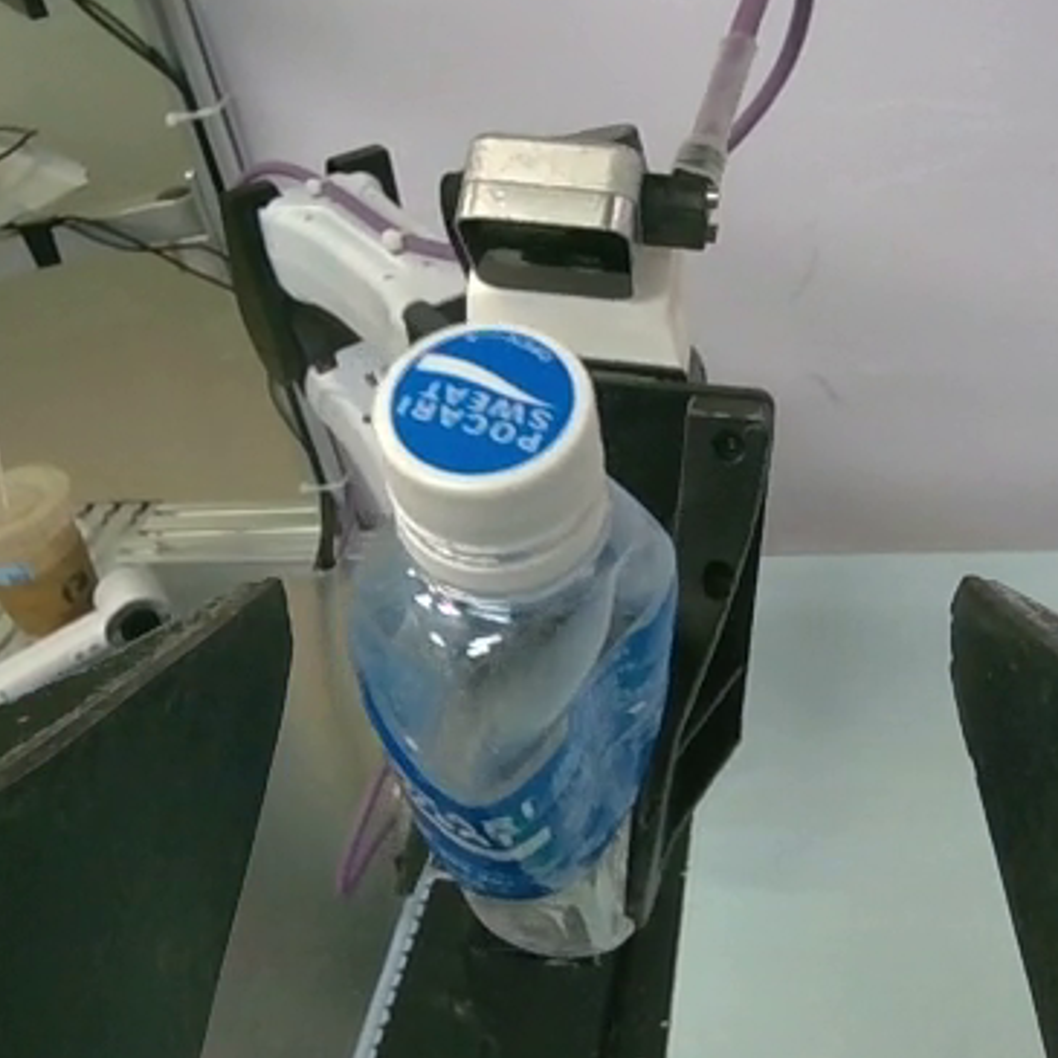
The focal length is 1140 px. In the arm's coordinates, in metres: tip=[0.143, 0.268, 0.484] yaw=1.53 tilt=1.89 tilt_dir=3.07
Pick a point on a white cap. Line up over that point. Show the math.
White cap: pixel (488, 433)
Going straight down, the gripper lands: below the picture
Gap right in the picture ≈ -0.016 m
Gap up in the picture ≈ 0.014 m
Picture right, in the arm's axes = (cos(yaw), sin(yaw)) = (cos(1.53), sin(1.53)) = (0.041, 0.999)
Picture up, in the arm's axes = (-sin(yaw), cos(yaw)) = (-0.999, 0.041)
Move = gap right × picture right + gap up × picture up = -0.016 × (0.041, 0.999) + 0.014 × (-0.999, 0.041) = (-0.015, -0.015) m
New position = tip + move = (0.143, 0.268) + (-0.015, -0.015) = (0.128, 0.253) m
Length of the move = √((-0.015)² + (-0.015)²) = 0.021 m
Lined up already (within 0.02 m)? 0.021 ≥ 0.02, so no
